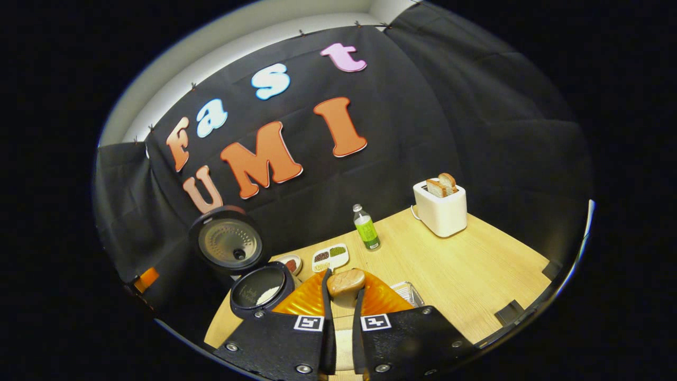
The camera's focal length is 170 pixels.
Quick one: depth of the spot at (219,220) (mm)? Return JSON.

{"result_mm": 373}

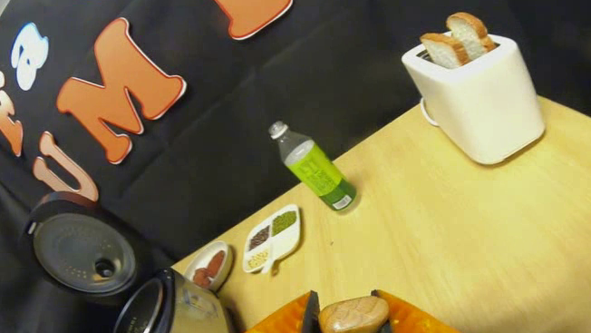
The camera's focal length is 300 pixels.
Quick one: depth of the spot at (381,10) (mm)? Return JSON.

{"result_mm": 550}

